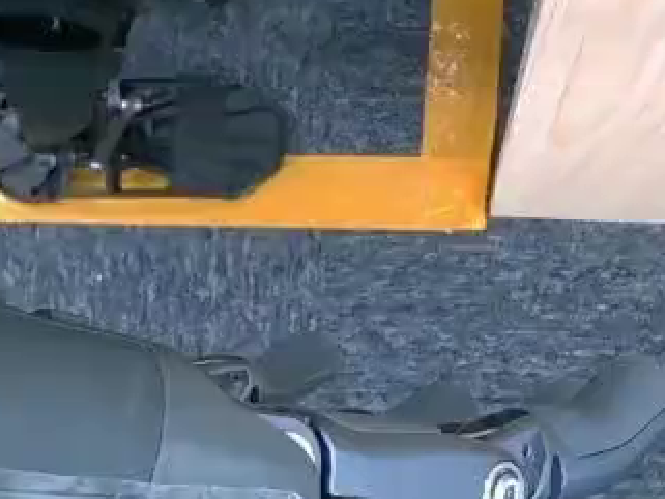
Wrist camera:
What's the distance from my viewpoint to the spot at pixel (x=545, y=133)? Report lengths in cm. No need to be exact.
The camera is 46 cm from the spot at pixel (x=545, y=133).
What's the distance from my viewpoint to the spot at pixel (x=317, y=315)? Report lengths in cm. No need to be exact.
The camera is 76 cm from the spot at pixel (x=317, y=315).
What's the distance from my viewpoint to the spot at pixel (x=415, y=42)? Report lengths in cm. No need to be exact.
The camera is 78 cm from the spot at pixel (x=415, y=42).
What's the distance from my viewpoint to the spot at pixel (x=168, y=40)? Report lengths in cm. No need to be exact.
The camera is 80 cm from the spot at pixel (x=168, y=40).
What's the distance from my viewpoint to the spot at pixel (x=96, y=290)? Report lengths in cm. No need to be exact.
The camera is 79 cm from the spot at pixel (x=96, y=290).
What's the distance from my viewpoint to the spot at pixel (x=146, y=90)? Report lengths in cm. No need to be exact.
The camera is 77 cm from the spot at pixel (x=146, y=90).
